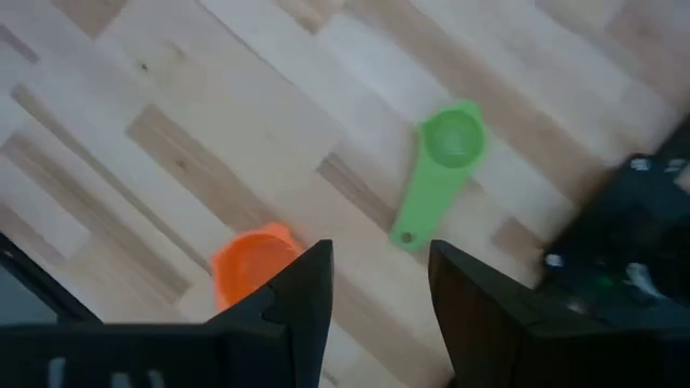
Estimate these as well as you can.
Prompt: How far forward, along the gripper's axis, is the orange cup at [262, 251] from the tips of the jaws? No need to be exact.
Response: 17 centimeters

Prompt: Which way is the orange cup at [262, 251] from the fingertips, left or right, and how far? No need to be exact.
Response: 9 centimeters left

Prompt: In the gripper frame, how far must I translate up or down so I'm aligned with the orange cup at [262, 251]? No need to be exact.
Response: 10 centimeters down

